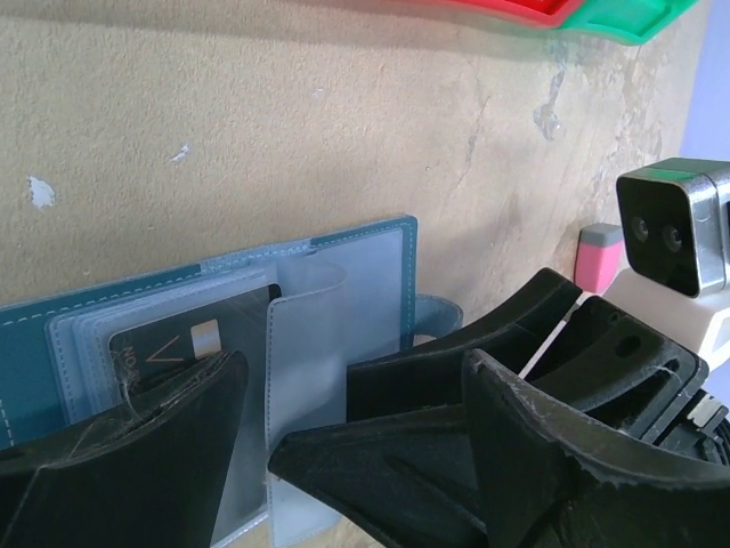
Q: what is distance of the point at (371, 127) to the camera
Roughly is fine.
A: 193 mm.
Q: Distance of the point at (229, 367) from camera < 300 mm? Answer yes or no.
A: Yes.
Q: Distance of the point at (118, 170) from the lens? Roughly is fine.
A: 131 mm.
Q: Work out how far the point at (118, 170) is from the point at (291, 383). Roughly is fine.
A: 79 mm.
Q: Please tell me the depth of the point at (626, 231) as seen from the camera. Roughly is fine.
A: 187 mm.
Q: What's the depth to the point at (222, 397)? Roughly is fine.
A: 124 mm.
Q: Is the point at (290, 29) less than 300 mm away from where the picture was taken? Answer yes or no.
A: Yes.
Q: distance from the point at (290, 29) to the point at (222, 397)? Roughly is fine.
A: 115 mm.
